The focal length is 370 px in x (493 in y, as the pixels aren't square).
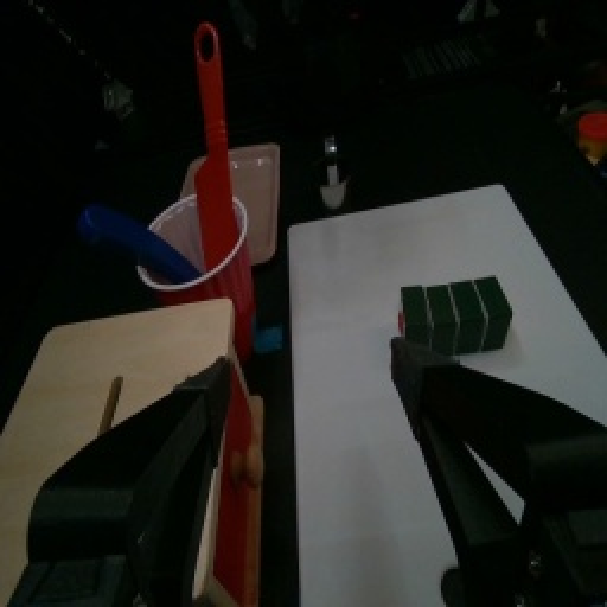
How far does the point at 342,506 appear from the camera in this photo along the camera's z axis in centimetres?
26.8

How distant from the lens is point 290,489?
0.28 meters

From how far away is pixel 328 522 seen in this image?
0.26 metres

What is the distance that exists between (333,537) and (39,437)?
0.19 metres

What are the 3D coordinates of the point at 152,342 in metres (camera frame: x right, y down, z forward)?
(-0.092, 0.017, 0.224)

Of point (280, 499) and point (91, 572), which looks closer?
point (91, 572)

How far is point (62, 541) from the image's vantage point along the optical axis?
6.8cm

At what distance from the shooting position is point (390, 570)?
24.2cm

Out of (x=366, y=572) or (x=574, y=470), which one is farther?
(x=366, y=572)

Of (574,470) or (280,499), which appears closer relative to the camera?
(574,470)

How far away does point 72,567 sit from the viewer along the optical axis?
2.67 inches

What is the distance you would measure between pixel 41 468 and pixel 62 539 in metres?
0.15

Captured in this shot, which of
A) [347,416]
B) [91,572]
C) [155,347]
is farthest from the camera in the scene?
[347,416]

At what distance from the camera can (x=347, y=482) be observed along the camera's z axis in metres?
0.28

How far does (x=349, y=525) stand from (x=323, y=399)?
81mm

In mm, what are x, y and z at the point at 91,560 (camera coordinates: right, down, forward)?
(-40, 35, 68)

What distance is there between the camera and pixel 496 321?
0.29 meters

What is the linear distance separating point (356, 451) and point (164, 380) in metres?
0.15

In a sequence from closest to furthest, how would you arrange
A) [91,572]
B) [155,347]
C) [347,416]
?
[91,572] < [155,347] < [347,416]

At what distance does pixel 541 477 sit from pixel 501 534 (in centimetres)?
3.8

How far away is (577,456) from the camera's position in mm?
73

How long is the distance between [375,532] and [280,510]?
0.227 ft

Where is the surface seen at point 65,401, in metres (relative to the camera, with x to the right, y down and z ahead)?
(-0.136, 0.041, 0.209)
